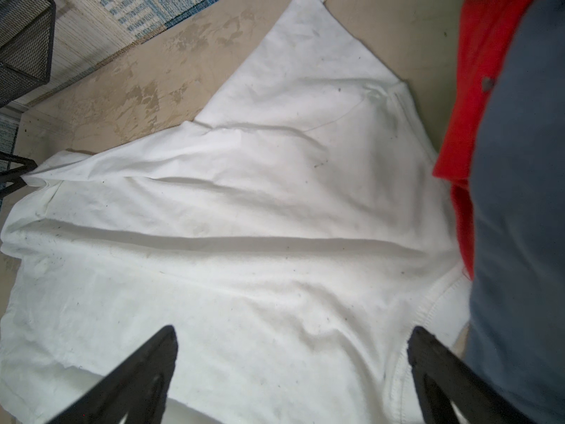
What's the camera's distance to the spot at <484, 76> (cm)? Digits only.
8.1

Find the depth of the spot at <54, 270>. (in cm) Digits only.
39.5

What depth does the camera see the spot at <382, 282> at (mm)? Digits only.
180

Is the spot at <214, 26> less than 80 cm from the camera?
yes

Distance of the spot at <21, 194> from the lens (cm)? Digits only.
50.4

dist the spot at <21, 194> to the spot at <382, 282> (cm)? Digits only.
68.8

